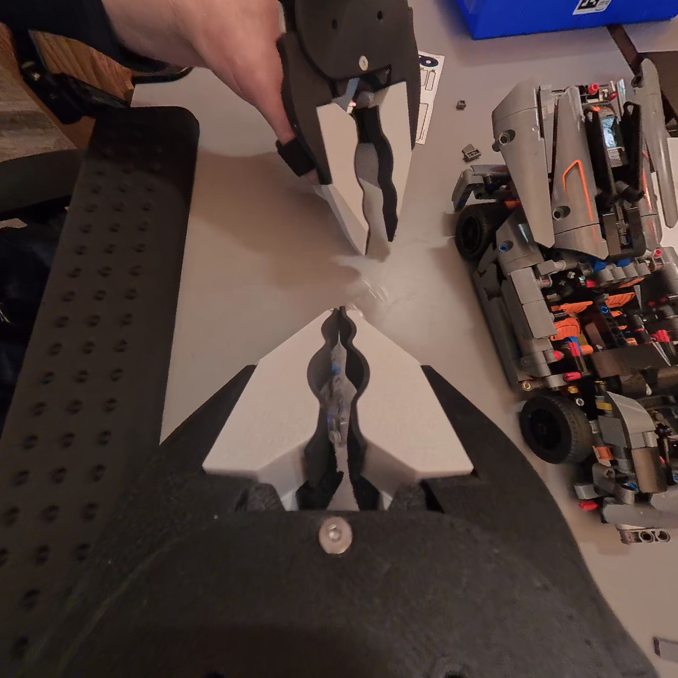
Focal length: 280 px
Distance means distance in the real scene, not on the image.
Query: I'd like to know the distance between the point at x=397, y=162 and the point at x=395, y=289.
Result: 3.7 inches
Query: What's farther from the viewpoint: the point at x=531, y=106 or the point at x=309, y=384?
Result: the point at x=531, y=106
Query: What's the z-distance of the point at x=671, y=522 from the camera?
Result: 6.5 inches
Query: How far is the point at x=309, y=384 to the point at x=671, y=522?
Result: 9.2 inches
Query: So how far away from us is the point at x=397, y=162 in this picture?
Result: 8.1 inches
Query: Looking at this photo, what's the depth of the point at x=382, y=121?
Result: 7.4 inches
